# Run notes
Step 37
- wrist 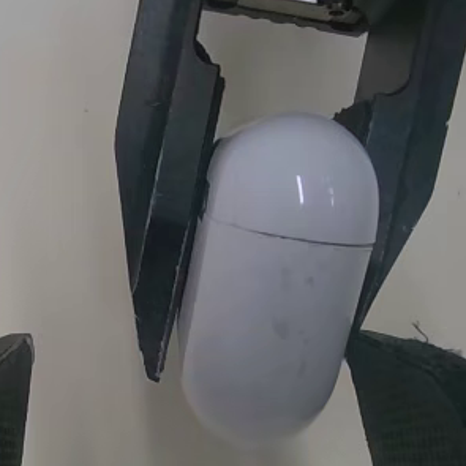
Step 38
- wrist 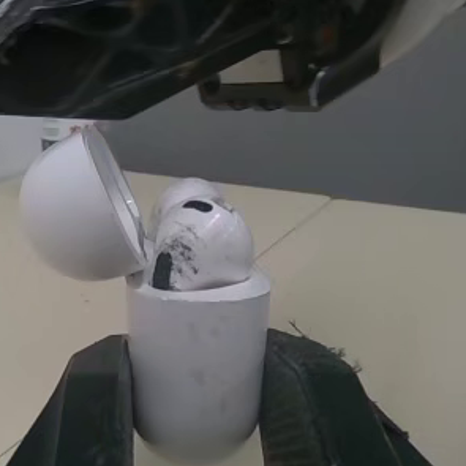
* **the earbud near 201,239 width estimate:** 1.3 cm
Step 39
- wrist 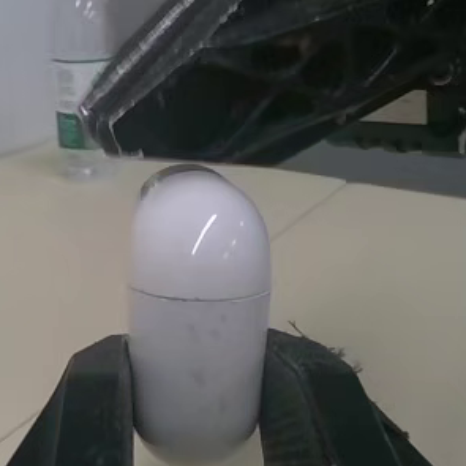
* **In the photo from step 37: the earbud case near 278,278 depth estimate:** 8.3 cm
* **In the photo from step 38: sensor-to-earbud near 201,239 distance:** 8.3 cm
